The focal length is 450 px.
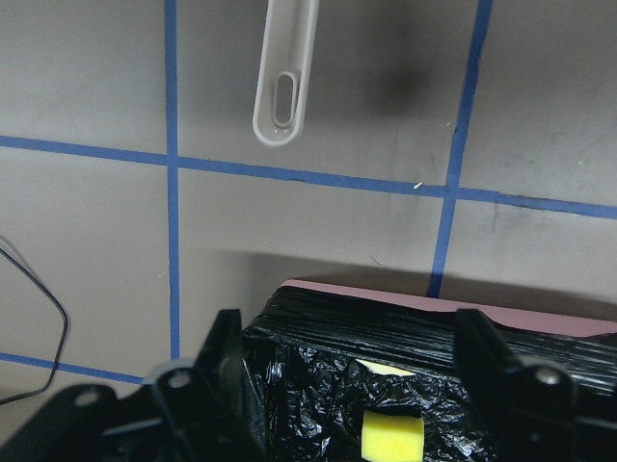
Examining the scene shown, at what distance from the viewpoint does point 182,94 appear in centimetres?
38.0

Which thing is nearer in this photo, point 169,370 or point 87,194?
point 169,370

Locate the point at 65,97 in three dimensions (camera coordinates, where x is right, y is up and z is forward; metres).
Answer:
(-0.221, 0.118, 0.397)

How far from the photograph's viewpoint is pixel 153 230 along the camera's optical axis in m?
0.408

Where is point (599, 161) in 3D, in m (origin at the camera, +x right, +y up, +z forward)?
(0.222, 0.053, 0.344)

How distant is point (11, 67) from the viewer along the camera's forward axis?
39.1cm

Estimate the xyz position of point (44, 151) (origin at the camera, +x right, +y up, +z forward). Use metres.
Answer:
(-0.245, 0.072, 0.407)

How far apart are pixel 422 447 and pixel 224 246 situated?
0.247m

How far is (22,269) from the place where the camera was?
17.04 inches

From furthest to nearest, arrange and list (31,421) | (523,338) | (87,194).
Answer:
(87,194) → (523,338) → (31,421)

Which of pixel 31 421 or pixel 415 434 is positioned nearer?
pixel 31 421

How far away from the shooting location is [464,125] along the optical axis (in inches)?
13.89

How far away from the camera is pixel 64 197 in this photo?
1.371ft

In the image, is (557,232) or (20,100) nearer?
(557,232)

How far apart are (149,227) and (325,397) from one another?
0.227 m

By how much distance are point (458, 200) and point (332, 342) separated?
0.519 ft

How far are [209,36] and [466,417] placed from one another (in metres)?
0.402

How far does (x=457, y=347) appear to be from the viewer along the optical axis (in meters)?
0.140

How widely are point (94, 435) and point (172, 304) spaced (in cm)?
34.4

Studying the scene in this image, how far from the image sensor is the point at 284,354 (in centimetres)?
41.4

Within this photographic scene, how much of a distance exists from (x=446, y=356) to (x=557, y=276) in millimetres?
141

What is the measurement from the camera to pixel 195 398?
0.096m

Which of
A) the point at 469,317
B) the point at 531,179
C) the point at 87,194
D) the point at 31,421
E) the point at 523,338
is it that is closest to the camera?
the point at 31,421
